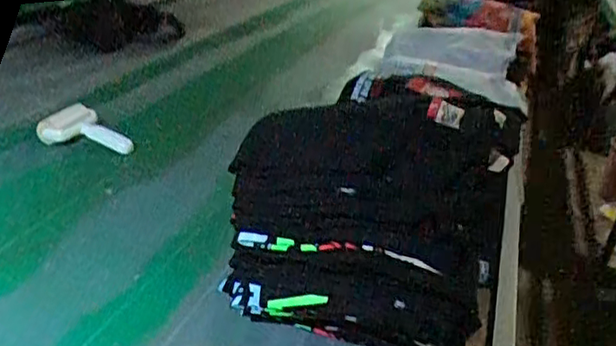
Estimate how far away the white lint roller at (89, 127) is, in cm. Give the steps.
Edge pixels: (35, 129), (133, 142)
Physical size ≈ 17.5 cm
Apparent size = √((133 − 35)² + (142 − 129)²) = 99 px
Focal length ≈ 600 px
Distance from the camera = focal length × physical size / apparent size = 600 × 17.5 / 99 = 106.1 cm
